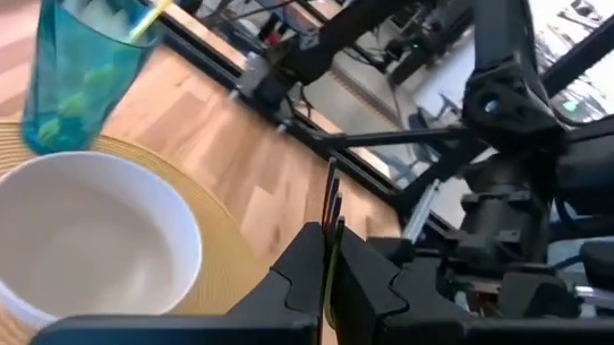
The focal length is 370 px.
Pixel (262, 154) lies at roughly 24.4 inches from the camera.
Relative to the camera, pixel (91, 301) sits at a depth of 11.4 inches.
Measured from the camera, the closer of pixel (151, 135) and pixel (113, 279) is pixel (113, 279).
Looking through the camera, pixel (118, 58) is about 11.5 inches away.
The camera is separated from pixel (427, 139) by 29.2 inches.
